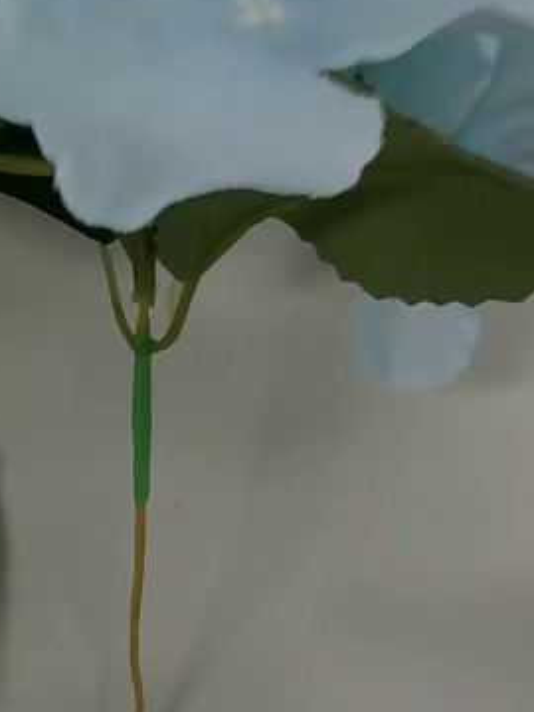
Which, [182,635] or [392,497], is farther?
[182,635]

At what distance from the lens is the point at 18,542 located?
25.0cm

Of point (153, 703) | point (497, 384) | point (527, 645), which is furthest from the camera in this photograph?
point (153, 703)

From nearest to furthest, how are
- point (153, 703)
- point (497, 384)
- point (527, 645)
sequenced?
point (497, 384) → point (527, 645) → point (153, 703)

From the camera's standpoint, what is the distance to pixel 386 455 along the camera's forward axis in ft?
0.733

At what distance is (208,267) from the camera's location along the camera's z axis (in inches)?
8.23

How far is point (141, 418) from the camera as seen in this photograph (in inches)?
9.03

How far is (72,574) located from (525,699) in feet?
0.492

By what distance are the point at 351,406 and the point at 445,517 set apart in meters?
0.043

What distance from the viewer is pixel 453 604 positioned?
0.235 metres

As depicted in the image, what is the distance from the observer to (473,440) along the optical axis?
0.218 m

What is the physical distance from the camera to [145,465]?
0.769 ft

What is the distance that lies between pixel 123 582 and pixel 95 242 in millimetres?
112

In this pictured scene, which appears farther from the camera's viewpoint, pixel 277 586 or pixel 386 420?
pixel 277 586

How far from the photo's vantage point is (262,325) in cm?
21.6

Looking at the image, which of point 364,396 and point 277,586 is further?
point 277,586

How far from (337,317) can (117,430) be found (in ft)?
0.242

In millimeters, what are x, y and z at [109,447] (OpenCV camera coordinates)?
(-48, 28, 234)

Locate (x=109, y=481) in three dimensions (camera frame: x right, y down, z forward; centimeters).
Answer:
(-4.9, 3.9, 23.8)

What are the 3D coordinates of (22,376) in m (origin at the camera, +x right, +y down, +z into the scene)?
(-0.074, 0.006, 0.230)

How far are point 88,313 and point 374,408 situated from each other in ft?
0.279

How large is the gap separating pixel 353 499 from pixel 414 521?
0.061 feet

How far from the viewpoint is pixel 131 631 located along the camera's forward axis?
25.5 centimetres
